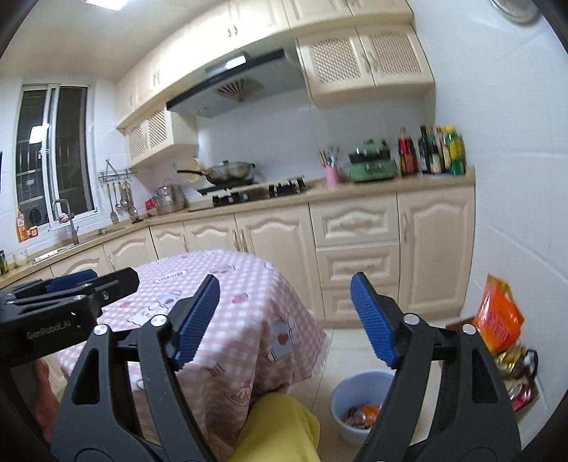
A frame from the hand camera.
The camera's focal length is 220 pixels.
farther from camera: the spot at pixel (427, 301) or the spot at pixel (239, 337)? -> The spot at pixel (427, 301).
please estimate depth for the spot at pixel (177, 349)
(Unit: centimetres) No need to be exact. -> Around 6 cm.
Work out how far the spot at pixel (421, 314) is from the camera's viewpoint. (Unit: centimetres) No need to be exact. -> Around 95 cm.
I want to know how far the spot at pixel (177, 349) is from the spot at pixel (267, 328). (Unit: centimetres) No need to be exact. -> Around 27 cm.
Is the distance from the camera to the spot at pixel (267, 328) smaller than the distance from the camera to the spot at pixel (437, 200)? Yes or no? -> Yes.
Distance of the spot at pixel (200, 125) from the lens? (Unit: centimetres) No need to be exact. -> Around 173 cm.
